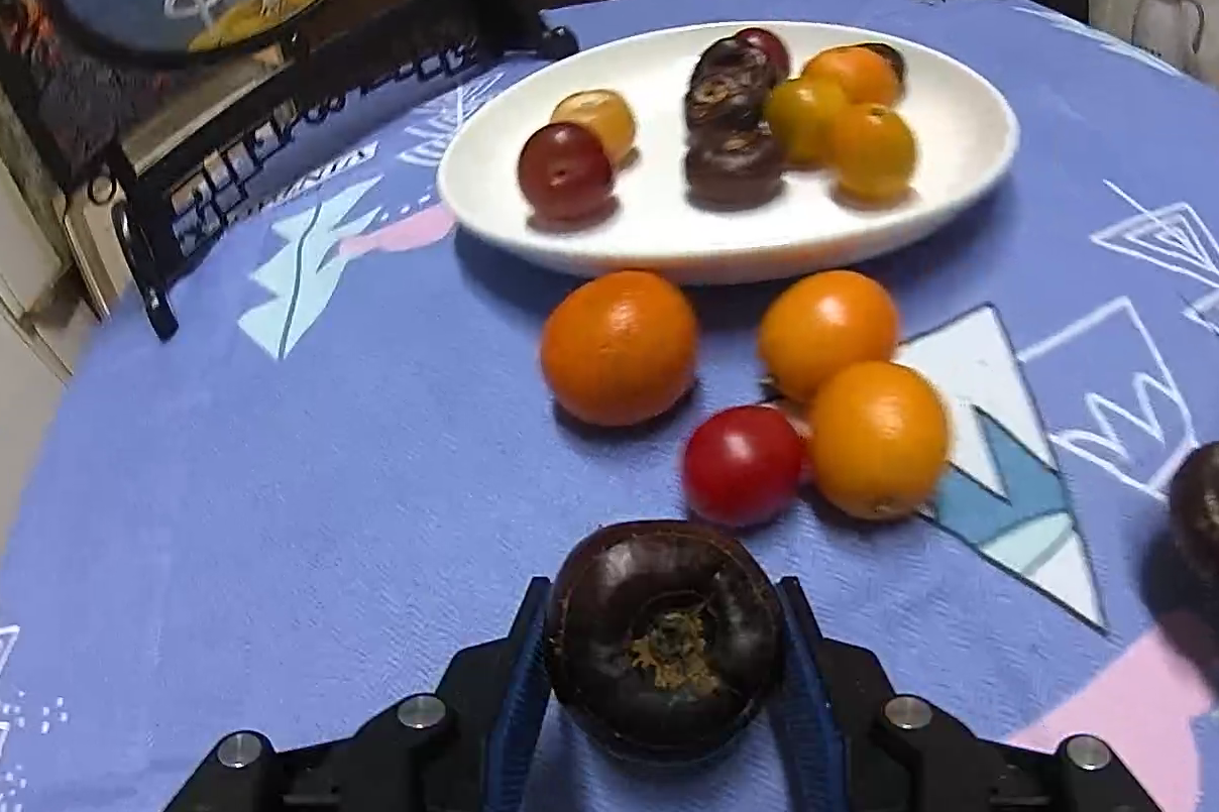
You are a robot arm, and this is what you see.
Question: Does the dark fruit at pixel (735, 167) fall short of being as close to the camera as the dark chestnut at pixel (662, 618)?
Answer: Yes.

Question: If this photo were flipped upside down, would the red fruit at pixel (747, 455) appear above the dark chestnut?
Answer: No.

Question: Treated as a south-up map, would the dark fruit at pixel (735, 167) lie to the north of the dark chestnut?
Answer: No.

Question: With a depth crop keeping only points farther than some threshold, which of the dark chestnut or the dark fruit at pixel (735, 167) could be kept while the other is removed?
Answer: The dark fruit.

